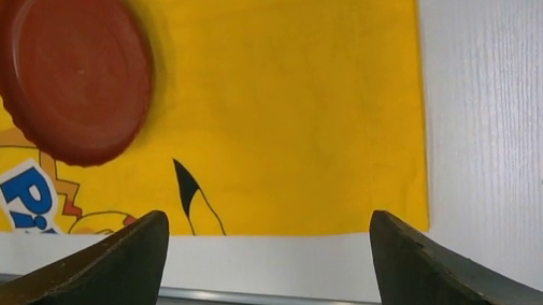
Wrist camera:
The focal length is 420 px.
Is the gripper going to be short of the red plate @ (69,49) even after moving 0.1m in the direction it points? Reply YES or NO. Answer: YES
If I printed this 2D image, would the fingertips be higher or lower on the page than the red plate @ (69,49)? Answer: Lower.
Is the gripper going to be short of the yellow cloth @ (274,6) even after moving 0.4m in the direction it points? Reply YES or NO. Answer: NO
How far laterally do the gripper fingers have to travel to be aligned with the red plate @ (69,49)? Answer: 0.186m left.
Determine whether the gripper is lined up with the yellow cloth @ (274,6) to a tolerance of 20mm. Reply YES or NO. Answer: NO
